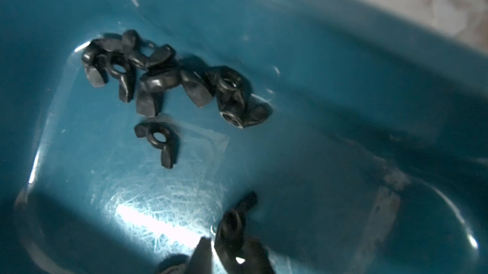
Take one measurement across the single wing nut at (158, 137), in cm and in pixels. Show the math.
Physical size ~ 2.5 cm
Opposite edges: (144, 121), (177, 158)
Apparent size = sqrt((177 - 144)**2 + (158 - 121)**2) = 50 px
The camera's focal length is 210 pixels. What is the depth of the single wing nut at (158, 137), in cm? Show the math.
Depth = focal length * physical size / apparent size = 210 * 2.5 / 50 = 10.5 cm
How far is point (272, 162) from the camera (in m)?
0.099
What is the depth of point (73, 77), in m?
0.112
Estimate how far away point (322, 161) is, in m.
0.096
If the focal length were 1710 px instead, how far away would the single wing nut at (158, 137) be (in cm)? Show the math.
Depth = focal length * physical size / apparent size = 1710 * 2.5 / 50 = 85.5 cm
